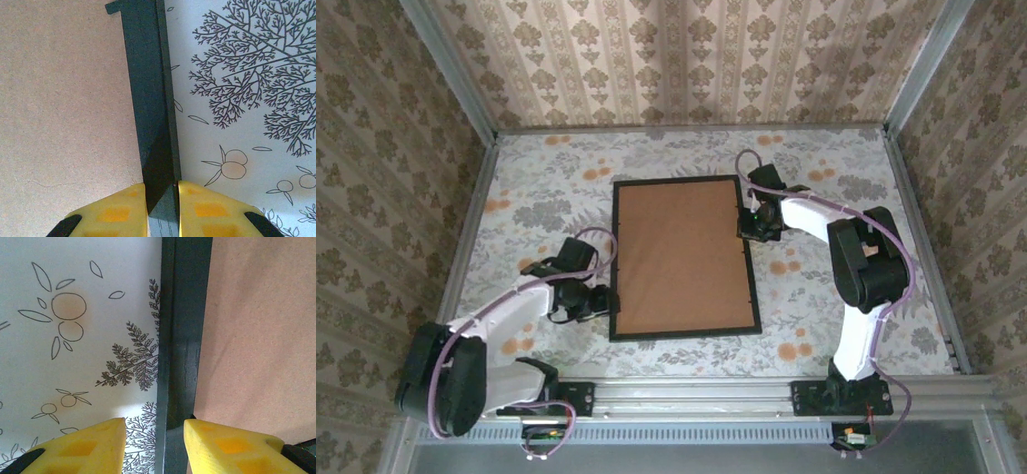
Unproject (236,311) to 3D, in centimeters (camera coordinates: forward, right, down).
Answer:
(10.0, 4.0, -2.3)

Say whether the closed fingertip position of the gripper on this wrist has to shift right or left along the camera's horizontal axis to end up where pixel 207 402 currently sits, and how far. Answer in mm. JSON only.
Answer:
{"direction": "right", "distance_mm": 26}

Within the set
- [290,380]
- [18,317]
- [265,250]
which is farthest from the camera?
[290,380]

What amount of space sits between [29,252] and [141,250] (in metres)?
0.040

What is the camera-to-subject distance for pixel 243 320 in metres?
0.103

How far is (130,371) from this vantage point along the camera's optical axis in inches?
3.73

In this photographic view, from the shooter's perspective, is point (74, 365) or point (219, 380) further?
point (219, 380)

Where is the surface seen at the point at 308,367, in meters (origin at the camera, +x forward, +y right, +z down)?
(0.131, 0.102, 0.008)

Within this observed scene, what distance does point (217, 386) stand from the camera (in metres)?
0.112

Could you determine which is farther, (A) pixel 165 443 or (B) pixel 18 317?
(A) pixel 165 443

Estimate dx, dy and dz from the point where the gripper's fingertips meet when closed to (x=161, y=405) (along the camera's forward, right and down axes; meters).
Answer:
(0.006, -0.001, -0.009)

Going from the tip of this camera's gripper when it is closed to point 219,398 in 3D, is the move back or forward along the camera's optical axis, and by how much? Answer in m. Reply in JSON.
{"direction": "forward", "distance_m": 0.022}

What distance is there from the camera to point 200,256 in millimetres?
73

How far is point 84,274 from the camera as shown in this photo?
0.242 ft

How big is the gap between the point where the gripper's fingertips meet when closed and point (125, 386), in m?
0.027

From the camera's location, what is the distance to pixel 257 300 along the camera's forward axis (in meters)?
0.102

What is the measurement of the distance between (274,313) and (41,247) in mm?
115

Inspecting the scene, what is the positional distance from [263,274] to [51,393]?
11.8 cm

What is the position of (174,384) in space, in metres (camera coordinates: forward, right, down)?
(0.090, 0.007, 0.013)

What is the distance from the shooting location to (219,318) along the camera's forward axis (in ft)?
0.321

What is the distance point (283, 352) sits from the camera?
0.119 meters

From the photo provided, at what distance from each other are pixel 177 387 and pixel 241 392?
2.01 inches

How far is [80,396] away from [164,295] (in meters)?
0.060

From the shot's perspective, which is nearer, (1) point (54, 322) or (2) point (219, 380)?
(1) point (54, 322)

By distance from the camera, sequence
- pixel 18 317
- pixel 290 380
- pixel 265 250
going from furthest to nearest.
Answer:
pixel 290 380
pixel 265 250
pixel 18 317

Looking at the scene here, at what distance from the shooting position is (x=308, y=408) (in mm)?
147

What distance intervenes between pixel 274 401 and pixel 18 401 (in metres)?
0.149
